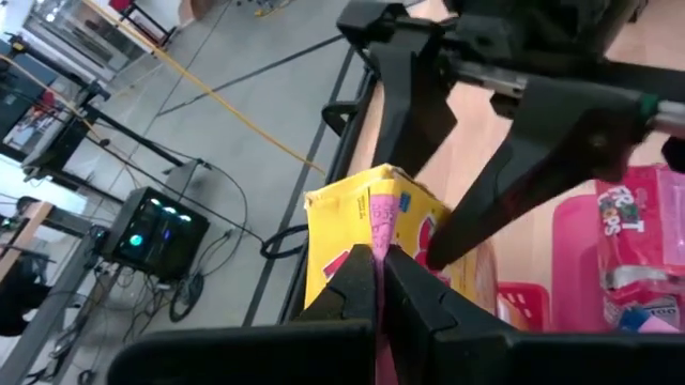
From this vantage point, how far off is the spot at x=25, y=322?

Around 2364 mm.

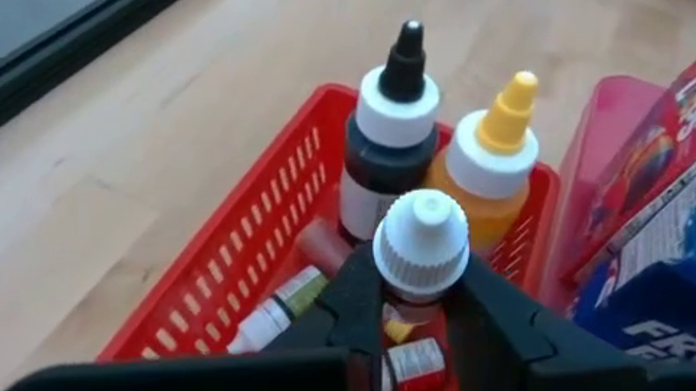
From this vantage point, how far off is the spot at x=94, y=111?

Around 272 mm.

